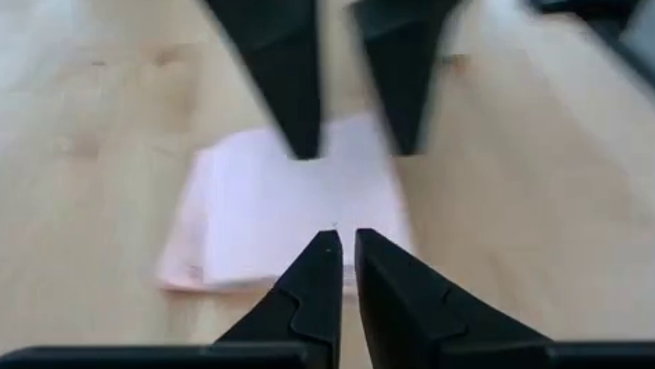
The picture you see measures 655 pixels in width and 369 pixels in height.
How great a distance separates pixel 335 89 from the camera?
24.1cm

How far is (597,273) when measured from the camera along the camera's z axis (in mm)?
164

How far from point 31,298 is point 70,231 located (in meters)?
0.03

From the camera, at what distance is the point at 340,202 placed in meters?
0.19

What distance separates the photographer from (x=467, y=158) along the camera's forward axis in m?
0.20

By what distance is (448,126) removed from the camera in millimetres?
218

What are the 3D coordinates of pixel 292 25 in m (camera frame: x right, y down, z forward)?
(-0.010, -0.046, 0.129)

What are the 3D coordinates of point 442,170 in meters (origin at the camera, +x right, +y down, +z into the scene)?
(0.050, -0.006, 0.199)

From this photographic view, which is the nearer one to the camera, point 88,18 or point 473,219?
point 473,219

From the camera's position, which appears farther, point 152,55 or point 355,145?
point 152,55

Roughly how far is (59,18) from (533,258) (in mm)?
338

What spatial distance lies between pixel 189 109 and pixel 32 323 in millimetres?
124

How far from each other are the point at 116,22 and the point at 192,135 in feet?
0.48

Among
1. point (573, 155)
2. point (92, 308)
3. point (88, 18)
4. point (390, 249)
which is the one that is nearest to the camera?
point (390, 249)

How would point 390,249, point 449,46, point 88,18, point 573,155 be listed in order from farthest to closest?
1. point 88,18
2. point 449,46
3. point 573,155
4. point 390,249

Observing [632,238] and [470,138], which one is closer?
[632,238]

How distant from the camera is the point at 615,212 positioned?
18.2 centimetres

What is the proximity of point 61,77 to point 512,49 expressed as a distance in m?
0.27

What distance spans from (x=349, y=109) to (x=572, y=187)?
0.10 meters

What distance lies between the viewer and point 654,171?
19.5 cm

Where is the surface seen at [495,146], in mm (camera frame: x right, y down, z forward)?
(76, -17, 209)

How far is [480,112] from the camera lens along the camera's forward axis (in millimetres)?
225

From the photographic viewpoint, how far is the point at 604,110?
0.729 feet
